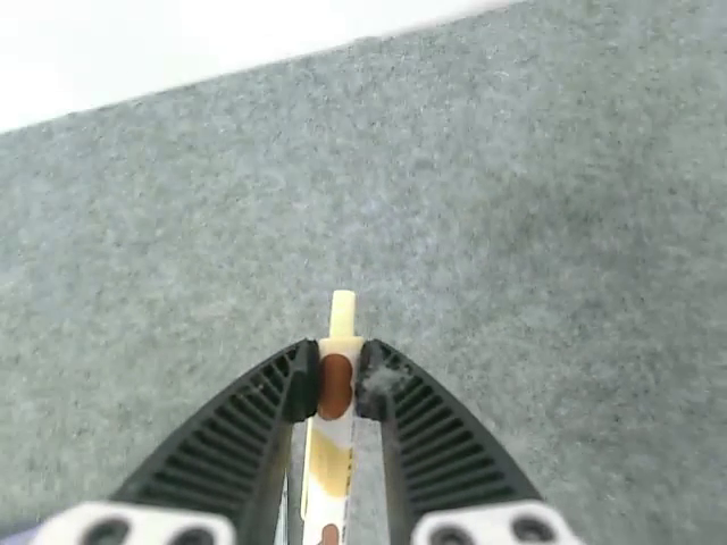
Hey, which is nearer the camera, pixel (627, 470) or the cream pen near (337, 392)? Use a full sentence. For pixel (627, 470) versus the cream pen near (337, 392), closer to the camera is the cream pen near (337, 392).
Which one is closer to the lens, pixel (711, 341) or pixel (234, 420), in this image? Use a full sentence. Of pixel (711, 341) and pixel (234, 420), the lower depth value goes to pixel (234, 420).
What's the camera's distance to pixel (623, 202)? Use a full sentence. Measured from the camera, pixel (623, 202) is 0.290 m away.
